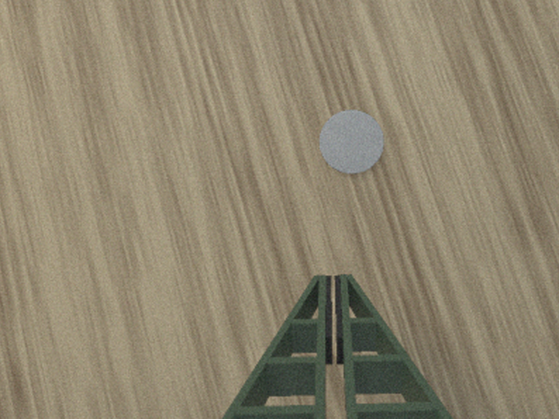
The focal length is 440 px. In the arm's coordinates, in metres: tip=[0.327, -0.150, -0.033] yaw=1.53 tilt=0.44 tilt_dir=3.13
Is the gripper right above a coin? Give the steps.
Coin: at (351, 141)
Spot straight below the gripper: (334, 274)
Gap right in the picture ≈ 0.008 m
Gap up in the picture ≈ 0.051 m
Picture right, in the arm's axes = (cos(yaw), sin(yaw)) = (cos(1.53), sin(1.53)) = (0.041, 0.999)
Picture up, in the arm's axes = (-sin(yaw), cos(yaw)) = (-0.999, 0.041)
Move = gap right · picture right + gap up · picture up = 0.008 · (0.041, 0.999) + 0.051 · (-0.999, 0.041) = (-0.051, 0.010) m
New position = tip + move = (0.327, -0.150) + (-0.051, 0.010) = (0.276, -0.140) m
Distance to move = √((-0.051)² + 0.010²) = 0.052 m
Lined up (within 0.02 m)? 0.052 ≥ 0.02, so no
